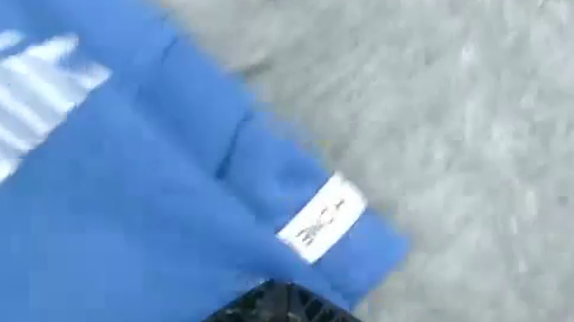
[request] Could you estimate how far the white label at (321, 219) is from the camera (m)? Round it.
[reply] Close to 0.12m.
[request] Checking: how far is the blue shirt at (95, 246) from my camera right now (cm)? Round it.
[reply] Approximately 12cm.
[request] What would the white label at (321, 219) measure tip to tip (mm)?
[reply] 21mm end to end.
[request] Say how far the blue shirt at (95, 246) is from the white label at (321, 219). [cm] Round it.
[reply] That's roughly 5cm.
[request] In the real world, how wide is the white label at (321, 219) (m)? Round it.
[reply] I'd say 0.01m.
